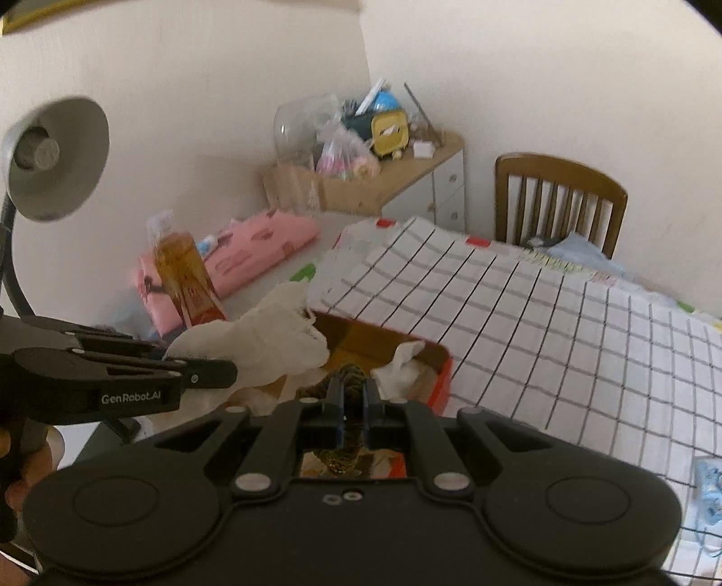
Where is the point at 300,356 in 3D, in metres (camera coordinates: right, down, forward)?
(-0.041, 0.036, 0.247)

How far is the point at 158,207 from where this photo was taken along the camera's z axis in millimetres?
616

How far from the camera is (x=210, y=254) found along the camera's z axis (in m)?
0.650

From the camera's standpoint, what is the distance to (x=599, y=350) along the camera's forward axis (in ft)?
1.064

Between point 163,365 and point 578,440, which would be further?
point 578,440

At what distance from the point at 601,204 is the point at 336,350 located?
2.978 ft

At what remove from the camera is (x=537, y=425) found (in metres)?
0.277

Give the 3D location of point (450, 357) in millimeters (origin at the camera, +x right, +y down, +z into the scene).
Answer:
(84, 44, 286)

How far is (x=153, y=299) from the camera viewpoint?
50.6 centimetres

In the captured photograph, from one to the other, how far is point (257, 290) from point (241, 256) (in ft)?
0.355

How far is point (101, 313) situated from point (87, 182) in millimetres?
394

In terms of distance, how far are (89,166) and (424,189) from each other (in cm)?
76.0

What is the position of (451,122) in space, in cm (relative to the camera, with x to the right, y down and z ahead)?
(33.2, -64.2, 100.4)

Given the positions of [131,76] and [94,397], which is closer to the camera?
[94,397]

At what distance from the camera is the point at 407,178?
77.6 centimetres

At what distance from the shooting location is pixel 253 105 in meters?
0.718

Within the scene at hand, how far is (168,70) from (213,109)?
0.518 feet

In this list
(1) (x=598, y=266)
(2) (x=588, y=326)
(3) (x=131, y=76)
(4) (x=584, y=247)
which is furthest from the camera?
(4) (x=584, y=247)

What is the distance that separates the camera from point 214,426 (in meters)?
0.079

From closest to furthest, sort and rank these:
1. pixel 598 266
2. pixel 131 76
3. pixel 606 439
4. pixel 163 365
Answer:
1. pixel 163 365
2. pixel 606 439
3. pixel 131 76
4. pixel 598 266

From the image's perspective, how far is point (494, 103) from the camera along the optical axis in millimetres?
877

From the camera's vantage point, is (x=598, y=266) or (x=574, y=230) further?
(x=574, y=230)

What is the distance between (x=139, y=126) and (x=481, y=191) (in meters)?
1.078
